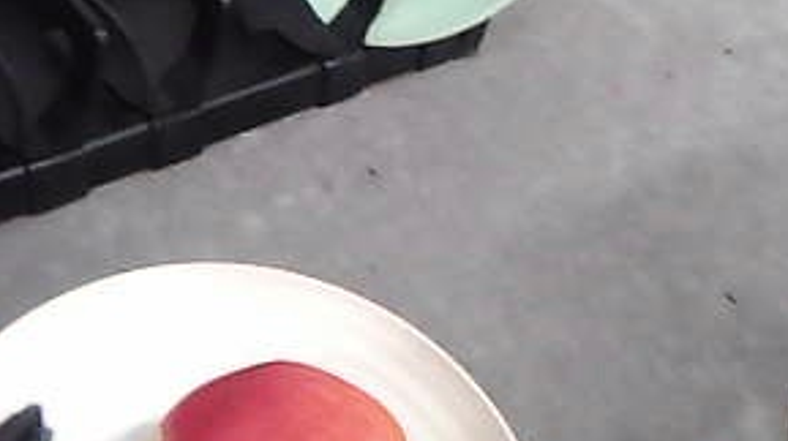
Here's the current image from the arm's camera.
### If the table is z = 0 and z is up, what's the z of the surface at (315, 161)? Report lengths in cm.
0.0

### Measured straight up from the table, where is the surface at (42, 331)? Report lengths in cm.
2.3

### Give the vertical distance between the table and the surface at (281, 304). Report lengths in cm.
1.9

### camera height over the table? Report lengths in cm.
37.8

